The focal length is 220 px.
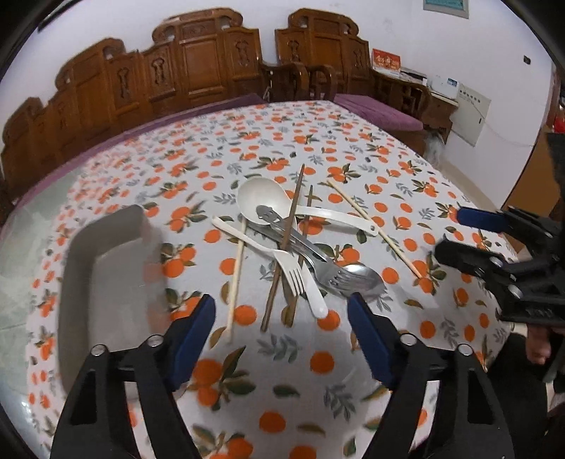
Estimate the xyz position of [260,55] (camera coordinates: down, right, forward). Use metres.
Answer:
(-1.081, -0.124, 0.929)

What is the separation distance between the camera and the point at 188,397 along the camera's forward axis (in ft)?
0.448

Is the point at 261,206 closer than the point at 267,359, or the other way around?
the point at 267,359

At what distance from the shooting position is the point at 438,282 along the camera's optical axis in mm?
207

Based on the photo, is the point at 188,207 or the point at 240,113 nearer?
the point at 188,207

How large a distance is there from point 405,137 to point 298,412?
1224mm

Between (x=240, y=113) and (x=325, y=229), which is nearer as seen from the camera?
(x=325, y=229)

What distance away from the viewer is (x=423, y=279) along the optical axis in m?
0.211

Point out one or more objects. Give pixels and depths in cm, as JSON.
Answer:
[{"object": "white plastic fork", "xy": [291, 274], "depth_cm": 19.8}, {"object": "white ladle", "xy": [261, 201], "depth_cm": 25.0}, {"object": "empty metal tray", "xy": [106, 268], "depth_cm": 21.0}, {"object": "steel spoon", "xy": [357, 281], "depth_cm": 20.2}]

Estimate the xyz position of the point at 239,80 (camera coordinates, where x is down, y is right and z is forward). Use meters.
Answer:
(-0.918, -0.242, 0.987)

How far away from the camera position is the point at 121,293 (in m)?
0.192

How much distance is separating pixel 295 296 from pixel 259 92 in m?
1.277

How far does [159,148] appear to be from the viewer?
1.378 ft

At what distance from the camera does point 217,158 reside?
37.0cm

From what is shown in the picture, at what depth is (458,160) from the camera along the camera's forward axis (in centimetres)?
121.7

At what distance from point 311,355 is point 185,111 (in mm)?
1244

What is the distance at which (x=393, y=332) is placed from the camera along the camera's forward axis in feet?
0.257

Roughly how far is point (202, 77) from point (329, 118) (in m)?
0.900
